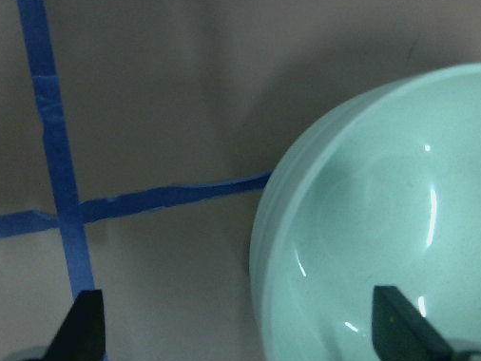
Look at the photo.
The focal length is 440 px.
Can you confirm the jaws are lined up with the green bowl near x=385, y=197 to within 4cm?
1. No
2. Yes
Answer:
1
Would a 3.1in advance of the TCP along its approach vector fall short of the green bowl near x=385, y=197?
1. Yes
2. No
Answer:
2
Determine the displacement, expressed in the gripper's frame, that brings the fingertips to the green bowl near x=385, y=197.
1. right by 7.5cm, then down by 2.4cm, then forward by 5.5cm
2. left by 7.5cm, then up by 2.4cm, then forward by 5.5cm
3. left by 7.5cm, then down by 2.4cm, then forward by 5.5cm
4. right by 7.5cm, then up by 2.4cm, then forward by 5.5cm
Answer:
4
